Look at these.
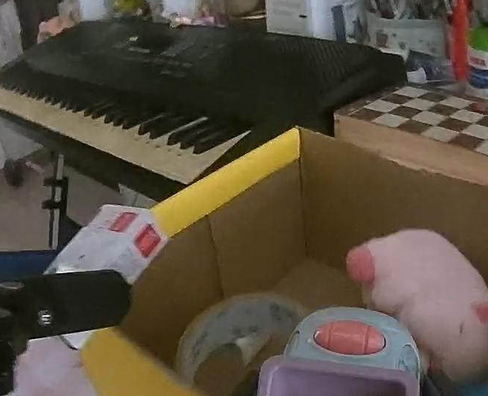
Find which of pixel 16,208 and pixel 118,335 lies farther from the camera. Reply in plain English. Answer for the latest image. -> Probably pixel 16,208.
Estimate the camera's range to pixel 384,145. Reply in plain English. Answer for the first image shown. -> That's 567 mm.
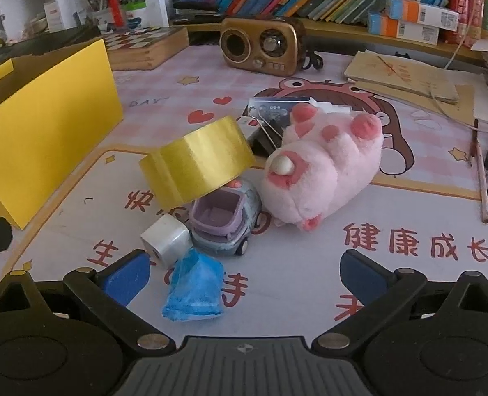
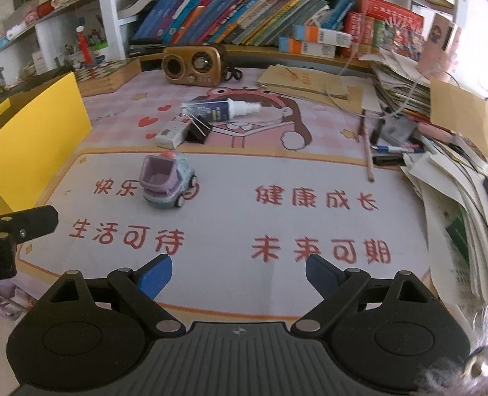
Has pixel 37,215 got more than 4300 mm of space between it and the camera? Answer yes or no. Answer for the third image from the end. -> no
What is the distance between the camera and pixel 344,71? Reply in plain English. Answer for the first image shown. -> Maybe 690 mm.
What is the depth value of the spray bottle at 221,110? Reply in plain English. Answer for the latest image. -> Depth: 321 mm.
